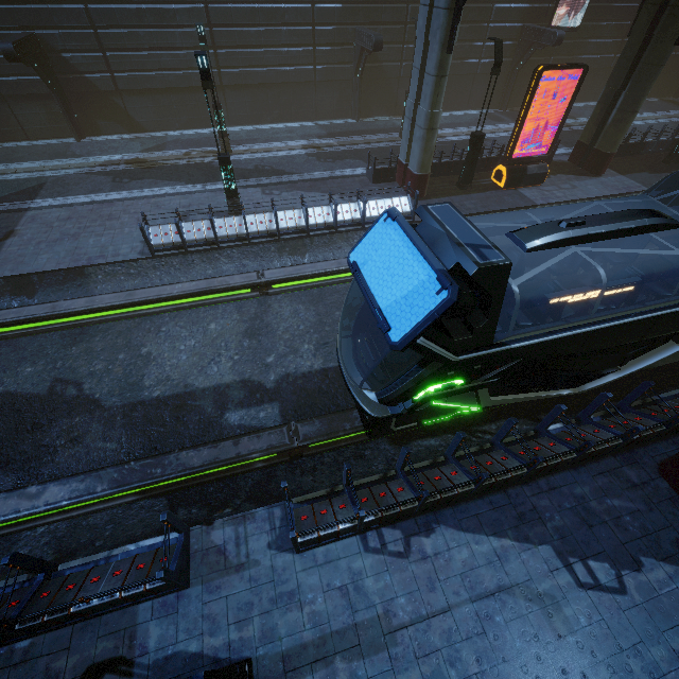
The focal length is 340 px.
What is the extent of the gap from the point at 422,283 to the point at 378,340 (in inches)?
134

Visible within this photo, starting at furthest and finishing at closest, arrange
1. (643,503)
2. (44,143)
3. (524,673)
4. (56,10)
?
(44,143), (56,10), (643,503), (524,673)

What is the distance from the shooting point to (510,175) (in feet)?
54.6

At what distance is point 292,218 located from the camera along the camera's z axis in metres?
13.9

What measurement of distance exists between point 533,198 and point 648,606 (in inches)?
636

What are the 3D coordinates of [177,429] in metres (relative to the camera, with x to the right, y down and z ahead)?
(-4.45, 2.47, 9.34)

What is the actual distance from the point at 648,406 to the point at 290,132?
930 inches

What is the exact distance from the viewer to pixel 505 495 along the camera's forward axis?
23.8ft

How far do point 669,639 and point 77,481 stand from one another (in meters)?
11.8

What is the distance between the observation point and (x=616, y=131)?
16.9m

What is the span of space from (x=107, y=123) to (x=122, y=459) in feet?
74.2

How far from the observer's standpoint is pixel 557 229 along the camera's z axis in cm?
591

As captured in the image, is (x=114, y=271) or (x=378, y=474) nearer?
(x=378, y=474)

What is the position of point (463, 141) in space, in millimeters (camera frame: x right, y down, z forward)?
(7941, -12713, 21812)

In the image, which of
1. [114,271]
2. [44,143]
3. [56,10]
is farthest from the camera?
[44,143]

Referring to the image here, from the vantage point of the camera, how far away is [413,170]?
51.0ft

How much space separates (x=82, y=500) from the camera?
7.41 metres

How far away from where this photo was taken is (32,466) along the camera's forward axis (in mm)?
8602

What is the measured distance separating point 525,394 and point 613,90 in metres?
18.2

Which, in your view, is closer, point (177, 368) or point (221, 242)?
point (177, 368)

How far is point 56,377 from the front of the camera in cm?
1044

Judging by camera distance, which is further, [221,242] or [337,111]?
[337,111]

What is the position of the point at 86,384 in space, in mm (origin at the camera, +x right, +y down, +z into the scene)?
(-7651, 1363, 10266)
